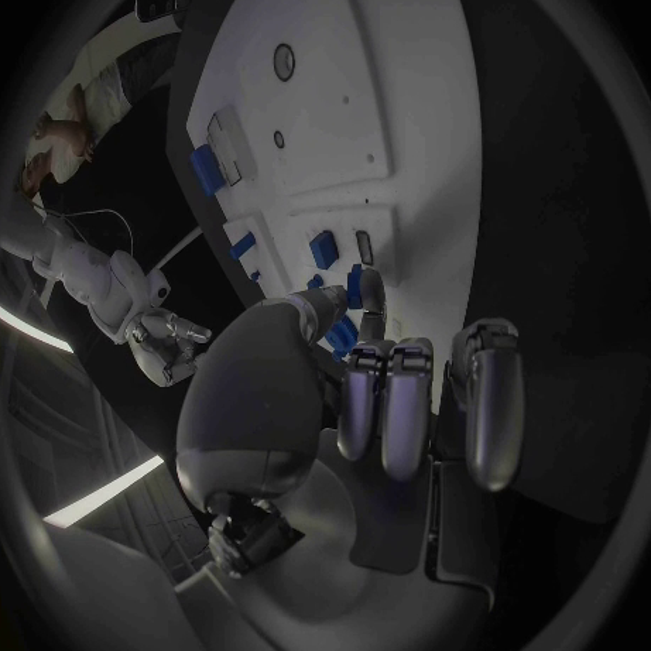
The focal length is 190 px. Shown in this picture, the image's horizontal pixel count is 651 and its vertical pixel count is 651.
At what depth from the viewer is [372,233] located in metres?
0.121

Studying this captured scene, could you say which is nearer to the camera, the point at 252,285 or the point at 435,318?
the point at 435,318

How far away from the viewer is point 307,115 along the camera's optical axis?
9.4 cm

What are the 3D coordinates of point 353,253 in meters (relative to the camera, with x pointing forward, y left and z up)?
(0.145, -0.022, 0.046)

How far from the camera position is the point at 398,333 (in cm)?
17.2

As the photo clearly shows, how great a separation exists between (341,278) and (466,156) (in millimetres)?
139

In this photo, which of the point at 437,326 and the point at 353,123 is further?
the point at 437,326

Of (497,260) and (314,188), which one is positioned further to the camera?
(314,188)

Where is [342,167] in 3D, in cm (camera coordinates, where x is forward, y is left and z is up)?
(10.5, -1.0, 8.1)

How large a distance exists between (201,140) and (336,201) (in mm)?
264

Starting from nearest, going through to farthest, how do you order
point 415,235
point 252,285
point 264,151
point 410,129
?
point 410,129, point 415,235, point 264,151, point 252,285

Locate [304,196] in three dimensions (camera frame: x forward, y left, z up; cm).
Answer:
(15.4, 1.9, 9.1)

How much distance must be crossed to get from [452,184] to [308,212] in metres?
0.115

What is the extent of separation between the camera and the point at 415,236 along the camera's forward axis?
4.23 inches

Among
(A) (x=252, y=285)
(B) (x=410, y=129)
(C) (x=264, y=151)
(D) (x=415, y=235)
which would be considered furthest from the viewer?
(A) (x=252, y=285)

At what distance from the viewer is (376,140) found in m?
0.081

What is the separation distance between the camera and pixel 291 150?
0.397 feet

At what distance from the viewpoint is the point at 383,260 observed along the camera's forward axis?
0.128 m

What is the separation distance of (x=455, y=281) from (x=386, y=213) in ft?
0.186

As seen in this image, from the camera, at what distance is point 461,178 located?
2.73 inches

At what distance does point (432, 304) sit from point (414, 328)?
0.100 feet

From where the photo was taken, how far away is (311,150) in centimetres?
11.1

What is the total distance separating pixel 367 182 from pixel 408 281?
0.210 feet
